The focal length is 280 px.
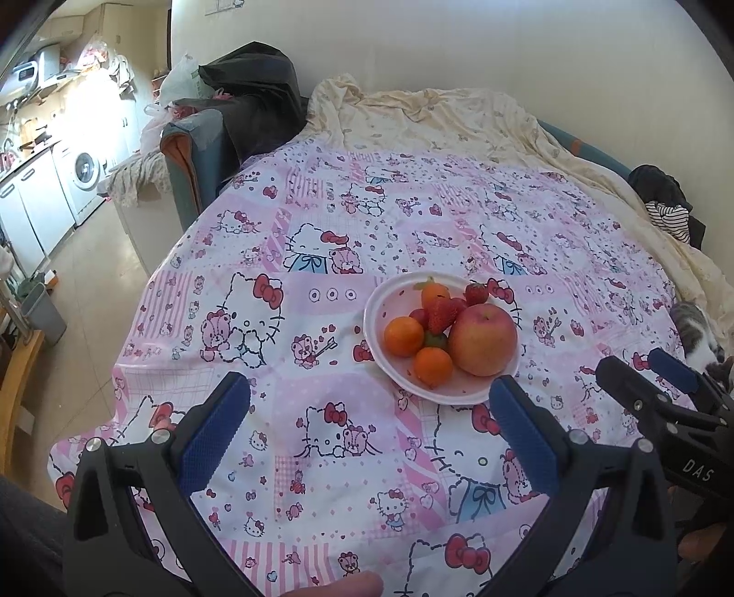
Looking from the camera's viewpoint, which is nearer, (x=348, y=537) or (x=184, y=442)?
(x=184, y=442)

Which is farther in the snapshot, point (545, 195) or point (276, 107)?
point (276, 107)

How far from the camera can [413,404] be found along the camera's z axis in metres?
0.270

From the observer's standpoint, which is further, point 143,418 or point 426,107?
point 426,107

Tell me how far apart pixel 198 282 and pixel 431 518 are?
1.208ft

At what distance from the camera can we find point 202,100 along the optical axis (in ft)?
1.743

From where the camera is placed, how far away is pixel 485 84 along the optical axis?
126.2cm

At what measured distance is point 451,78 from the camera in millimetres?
1252

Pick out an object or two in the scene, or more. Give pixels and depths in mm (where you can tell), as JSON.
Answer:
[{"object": "cream blanket", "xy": [436, 119], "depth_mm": 1176}, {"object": "large red-yellow apple", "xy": [481, 340], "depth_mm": 269}, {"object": "floor", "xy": [92, 284]}, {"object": "pink cloth", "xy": [321, 256], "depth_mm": 381}, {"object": "white plate", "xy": [381, 306], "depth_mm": 348}]

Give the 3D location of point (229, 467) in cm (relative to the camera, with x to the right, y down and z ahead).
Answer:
(-11.8, 14.7, 18.6)

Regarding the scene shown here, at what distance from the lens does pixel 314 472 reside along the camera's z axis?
206mm

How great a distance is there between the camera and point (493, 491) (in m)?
0.194

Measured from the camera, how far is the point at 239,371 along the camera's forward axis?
0.253 metres

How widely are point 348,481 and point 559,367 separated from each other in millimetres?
289

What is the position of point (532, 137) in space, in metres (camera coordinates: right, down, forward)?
(0.826, -0.788, 1.088)

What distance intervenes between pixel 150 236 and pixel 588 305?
112.7 cm

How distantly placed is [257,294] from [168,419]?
18.3 centimetres

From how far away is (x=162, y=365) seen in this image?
9.29 inches
